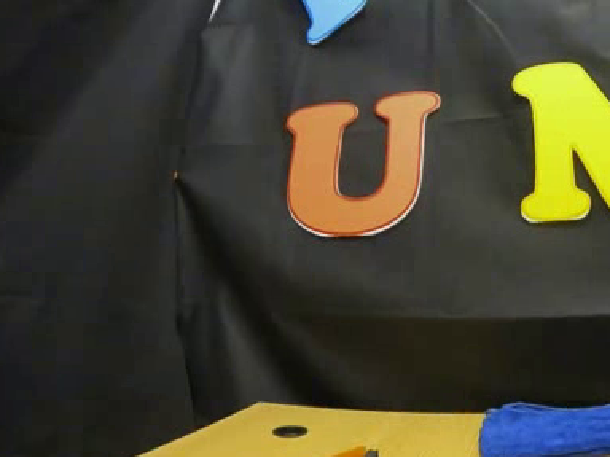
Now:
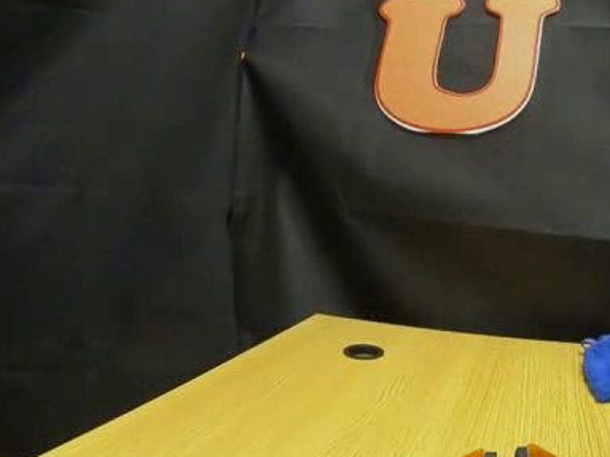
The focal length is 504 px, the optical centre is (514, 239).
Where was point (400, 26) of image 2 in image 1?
[304, 138]
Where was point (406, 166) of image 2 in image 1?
[320, 268]
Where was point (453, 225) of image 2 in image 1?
[363, 316]
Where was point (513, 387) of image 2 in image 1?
[413, 455]
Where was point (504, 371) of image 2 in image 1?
[409, 442]
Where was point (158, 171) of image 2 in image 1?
[113, 282]
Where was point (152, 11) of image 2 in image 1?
[92, 140]
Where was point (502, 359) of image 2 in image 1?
[411, 432]
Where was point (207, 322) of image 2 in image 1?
[170, 412]
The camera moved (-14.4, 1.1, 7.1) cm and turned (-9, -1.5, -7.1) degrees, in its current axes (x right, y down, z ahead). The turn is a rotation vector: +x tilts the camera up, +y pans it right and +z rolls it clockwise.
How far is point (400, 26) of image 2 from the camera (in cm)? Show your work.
In image 1: (304, 138)
Lens distortion: too large to triangulate
Depth ≈ 78.9 cm
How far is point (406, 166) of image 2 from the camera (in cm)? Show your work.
In image 1: (320, 268)
Lens distortion: too large to triangulate
Depth ≈ 76.2 cm
